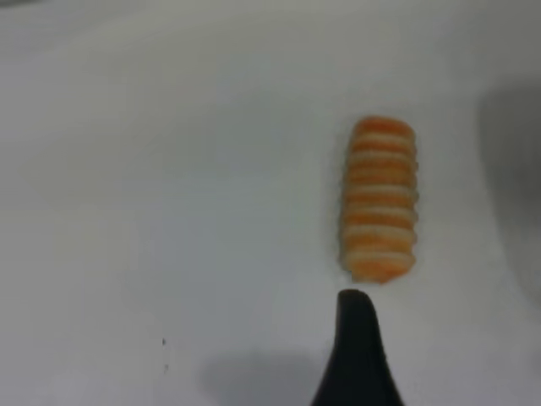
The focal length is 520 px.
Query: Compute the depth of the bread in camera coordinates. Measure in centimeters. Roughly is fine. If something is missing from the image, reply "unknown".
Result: approx. 44 centimeters
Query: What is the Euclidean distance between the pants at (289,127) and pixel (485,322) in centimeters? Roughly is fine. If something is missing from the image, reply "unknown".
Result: unknown
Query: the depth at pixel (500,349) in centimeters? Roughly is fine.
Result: approx. 43 centimeters
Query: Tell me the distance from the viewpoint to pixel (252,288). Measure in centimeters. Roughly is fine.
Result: approx. 46 centimeters
